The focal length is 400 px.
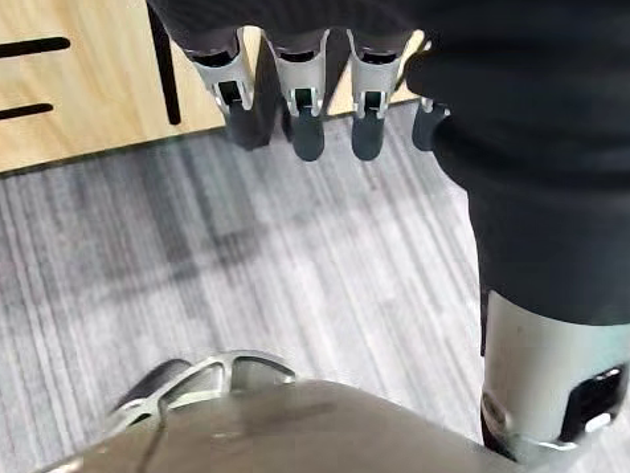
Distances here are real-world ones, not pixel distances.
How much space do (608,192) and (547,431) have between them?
0.07 meters

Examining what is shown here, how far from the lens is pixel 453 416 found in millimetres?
627

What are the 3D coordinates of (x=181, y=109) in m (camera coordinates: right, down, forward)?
(-0.175, -0.168, 0.559)

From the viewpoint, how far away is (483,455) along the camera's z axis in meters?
0.11

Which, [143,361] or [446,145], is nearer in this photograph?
[446,145]

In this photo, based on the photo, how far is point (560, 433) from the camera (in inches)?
3.63

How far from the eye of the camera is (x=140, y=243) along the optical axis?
2.075 feet

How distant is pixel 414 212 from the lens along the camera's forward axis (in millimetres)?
734

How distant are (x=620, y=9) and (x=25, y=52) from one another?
0.50m

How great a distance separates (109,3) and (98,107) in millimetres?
152

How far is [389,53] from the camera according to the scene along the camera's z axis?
4.99 inches

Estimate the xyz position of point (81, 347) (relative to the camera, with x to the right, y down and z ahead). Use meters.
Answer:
(-0.319, 0.154, 0.575)

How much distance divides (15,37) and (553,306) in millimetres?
487

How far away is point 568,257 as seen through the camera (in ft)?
0.21

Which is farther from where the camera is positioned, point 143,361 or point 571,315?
point 143,361

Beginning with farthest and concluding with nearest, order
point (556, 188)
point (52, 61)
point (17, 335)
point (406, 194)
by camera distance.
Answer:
point (406, 194) → point (17, 335) → point (52, 61) → point (556, 188)

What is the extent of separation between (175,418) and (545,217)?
180 mm

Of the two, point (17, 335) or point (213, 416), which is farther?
point (17, 335)

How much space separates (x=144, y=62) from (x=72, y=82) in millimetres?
79

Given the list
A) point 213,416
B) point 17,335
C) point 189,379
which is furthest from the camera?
point 17,335

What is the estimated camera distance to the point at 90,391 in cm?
55.9

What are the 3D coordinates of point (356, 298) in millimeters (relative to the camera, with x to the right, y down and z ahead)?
(71, 105, 663)

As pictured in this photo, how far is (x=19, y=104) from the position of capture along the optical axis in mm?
466
